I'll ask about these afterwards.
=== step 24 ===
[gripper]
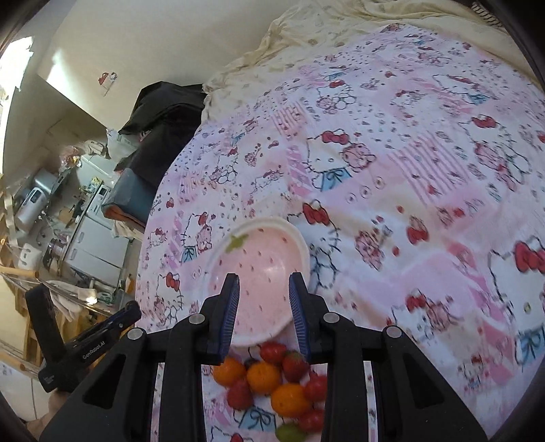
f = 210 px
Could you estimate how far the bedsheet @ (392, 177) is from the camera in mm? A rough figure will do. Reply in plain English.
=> Roughly 226 mm from the viewpoint.
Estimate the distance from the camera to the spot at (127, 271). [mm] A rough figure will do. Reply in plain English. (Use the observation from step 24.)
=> The spot at (127, 271) sits about 2095 mm away.
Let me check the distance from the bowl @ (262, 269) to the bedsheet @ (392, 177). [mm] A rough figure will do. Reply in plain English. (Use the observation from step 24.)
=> About 227 mm apart.
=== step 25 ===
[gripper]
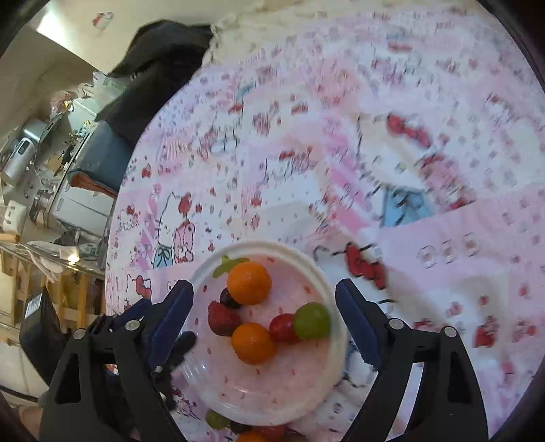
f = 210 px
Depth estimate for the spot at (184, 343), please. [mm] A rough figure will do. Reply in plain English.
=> 147 mm, roughly.
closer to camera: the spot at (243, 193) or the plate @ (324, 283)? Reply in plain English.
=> I'd say the plate @ (324, 283).
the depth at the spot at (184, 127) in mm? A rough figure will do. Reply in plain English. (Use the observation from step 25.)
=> About 408 mm from the camera.
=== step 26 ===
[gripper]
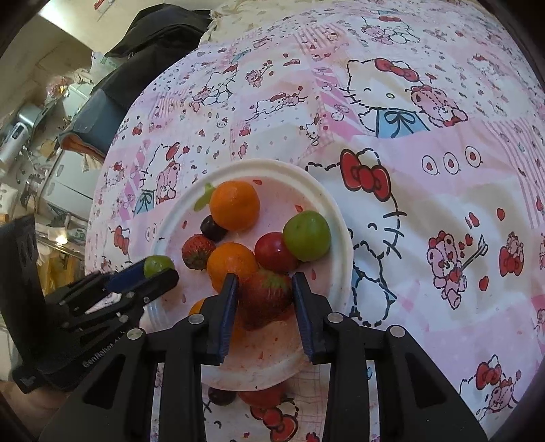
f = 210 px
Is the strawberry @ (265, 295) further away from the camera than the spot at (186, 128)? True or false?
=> false
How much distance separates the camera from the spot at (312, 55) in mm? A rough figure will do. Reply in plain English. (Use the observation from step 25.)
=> It's roughly 295 mm from the lens.
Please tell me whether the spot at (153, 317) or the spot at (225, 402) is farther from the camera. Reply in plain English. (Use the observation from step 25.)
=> The spot at (225, 402), it's more distant.
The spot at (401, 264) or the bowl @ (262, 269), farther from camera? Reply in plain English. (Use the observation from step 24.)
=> The bowl @ (262, 269) is farther.
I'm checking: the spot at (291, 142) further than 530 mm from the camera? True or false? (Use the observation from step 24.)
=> false
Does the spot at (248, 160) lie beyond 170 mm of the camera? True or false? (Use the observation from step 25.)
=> true
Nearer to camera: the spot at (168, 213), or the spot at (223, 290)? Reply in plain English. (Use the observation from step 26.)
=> I'd say the spot at (223, 290).
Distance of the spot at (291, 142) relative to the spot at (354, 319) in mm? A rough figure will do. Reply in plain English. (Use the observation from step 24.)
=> It's about 344 mm.
